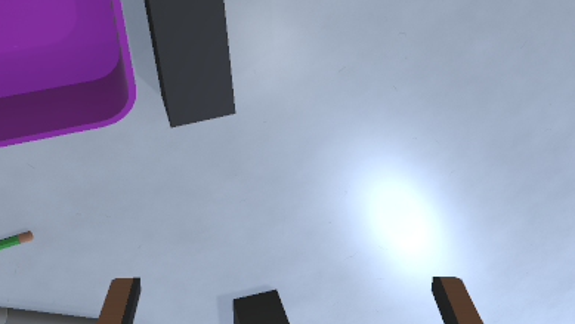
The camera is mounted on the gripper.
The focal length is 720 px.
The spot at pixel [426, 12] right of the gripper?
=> Yes.
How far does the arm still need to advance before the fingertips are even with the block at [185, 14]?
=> 277 mm or so.
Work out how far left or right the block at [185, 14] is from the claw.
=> Looks like 49 mm left.
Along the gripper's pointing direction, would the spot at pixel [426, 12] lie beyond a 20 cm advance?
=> Yes.
